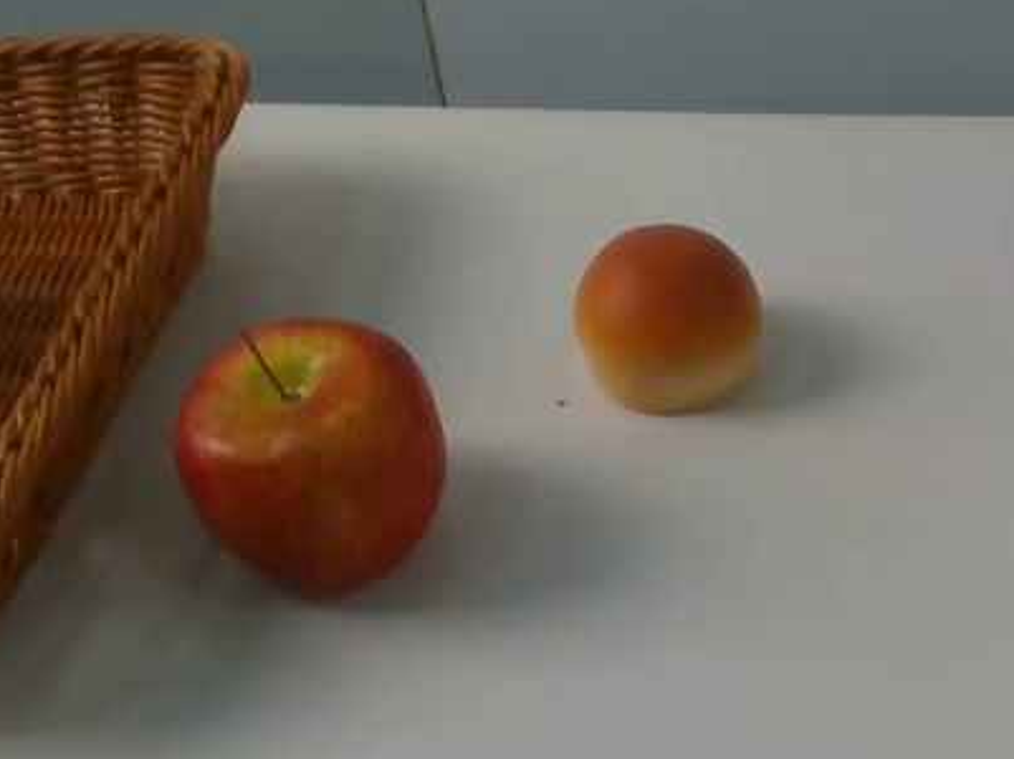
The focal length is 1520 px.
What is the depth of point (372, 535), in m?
0.467
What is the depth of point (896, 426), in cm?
53.2
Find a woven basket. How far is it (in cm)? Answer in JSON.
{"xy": [51, 287], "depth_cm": 58.7}
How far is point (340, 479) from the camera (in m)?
0.448
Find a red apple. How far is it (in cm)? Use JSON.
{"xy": [314, 454], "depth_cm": 44.5}
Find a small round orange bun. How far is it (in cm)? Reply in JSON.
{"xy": [671, 317], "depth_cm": 51.6}
